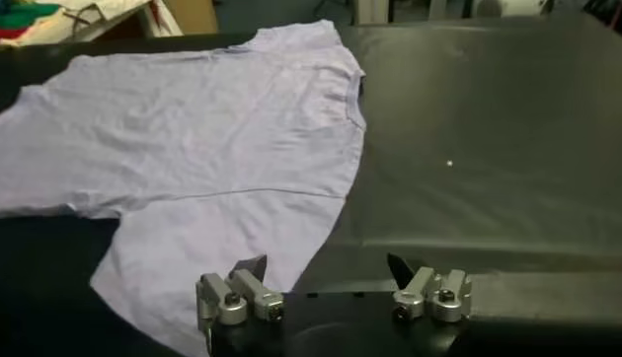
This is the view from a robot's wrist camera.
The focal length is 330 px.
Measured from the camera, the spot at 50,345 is 0.219 meters away.
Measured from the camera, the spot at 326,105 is 0.417 meters away.
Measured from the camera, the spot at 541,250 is 0.246 meters away.
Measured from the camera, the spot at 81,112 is 0.433 meters away.
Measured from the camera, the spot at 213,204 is 0.296 meters away.
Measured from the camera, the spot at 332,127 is 0.378 meters away.
